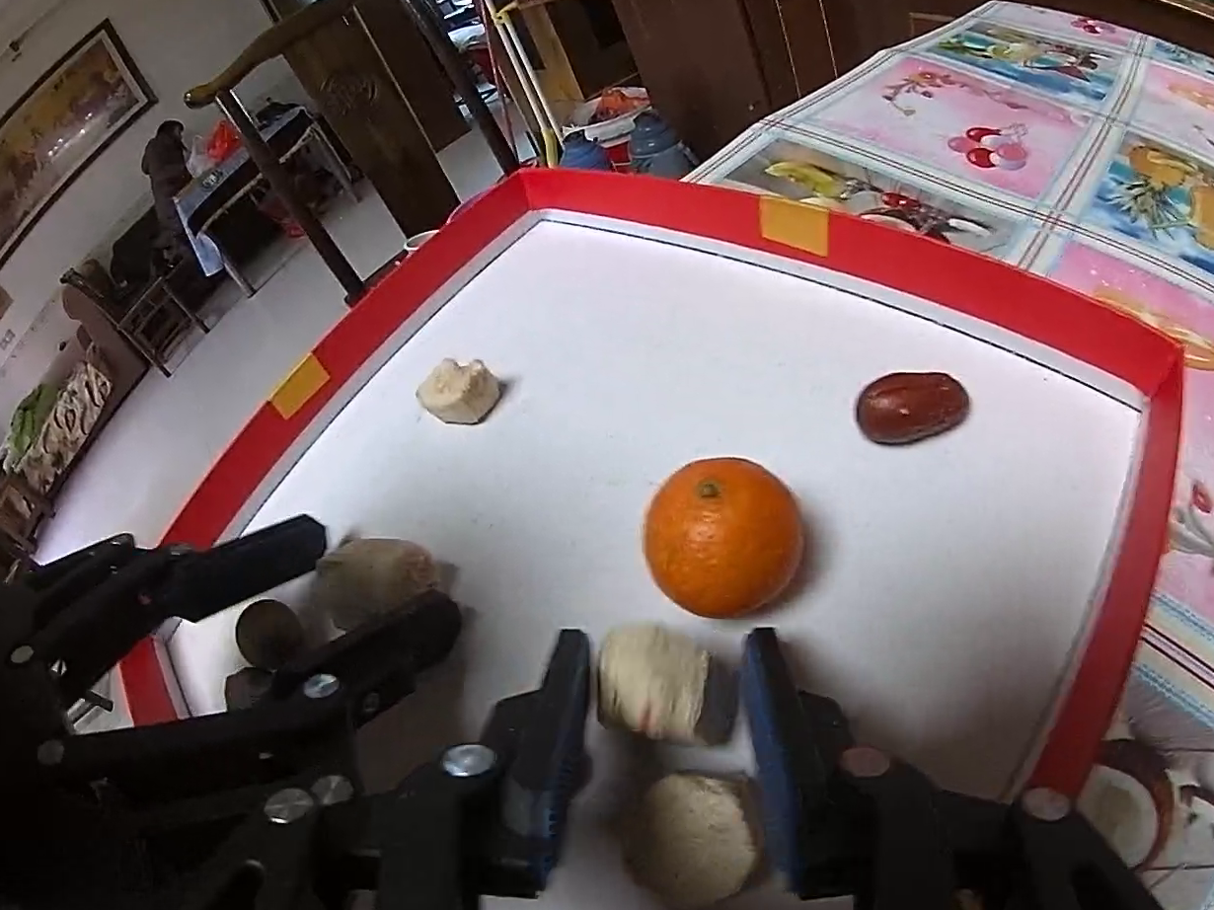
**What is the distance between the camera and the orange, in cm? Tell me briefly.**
About 11.3 cm.

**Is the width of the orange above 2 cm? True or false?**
True.

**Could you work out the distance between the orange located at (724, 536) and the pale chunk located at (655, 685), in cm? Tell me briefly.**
Around 3.0 cm, point to point.

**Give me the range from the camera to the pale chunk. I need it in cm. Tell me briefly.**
Depth: 10.5 cm.

